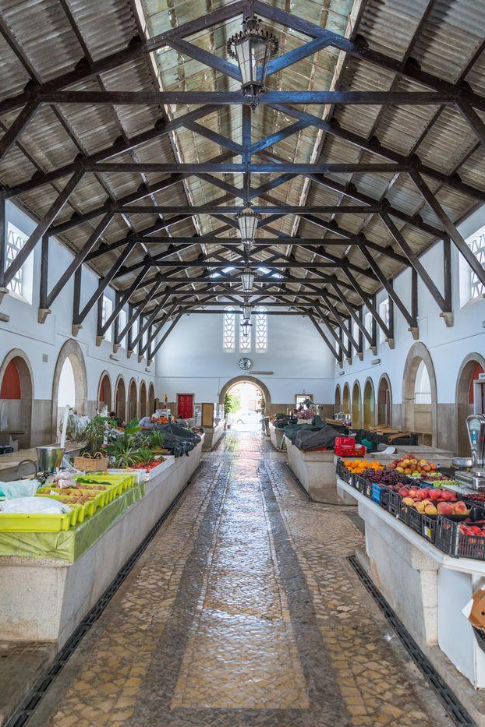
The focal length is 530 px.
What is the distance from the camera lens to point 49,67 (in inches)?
258

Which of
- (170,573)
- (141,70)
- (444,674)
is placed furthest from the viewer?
(141,70)

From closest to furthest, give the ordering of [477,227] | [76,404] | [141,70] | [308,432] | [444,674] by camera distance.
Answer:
[444,674]
[141,70]
[477,227]
[308,432]
[76,404]

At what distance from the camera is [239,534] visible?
658cm

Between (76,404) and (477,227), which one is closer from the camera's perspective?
(477,227)

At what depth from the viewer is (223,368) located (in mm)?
24744

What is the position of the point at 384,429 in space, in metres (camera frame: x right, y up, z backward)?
(3.26, -1.52, -12.06)

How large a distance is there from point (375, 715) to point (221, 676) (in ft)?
3.01

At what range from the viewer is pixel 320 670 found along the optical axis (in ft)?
10.8

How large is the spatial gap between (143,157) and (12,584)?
27.5ft

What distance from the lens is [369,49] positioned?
6.55 meters

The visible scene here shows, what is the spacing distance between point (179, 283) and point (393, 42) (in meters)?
13.8

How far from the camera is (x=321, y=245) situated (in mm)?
14631

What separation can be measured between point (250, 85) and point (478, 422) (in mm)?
3468

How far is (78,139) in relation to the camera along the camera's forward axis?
8.32 metres

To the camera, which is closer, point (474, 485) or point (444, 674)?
point (444, 674)

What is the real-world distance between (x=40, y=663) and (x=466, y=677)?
2.45 metres

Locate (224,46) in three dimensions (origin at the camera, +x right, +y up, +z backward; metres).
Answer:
(-0.27, 4.80, -7.94)

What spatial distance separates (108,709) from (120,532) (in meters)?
2.20

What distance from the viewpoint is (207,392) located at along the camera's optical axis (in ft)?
81.5

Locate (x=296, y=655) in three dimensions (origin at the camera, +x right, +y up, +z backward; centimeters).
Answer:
(36, -192, -348)

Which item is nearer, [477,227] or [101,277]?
[477,227]

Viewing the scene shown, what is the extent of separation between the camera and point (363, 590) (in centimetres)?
463
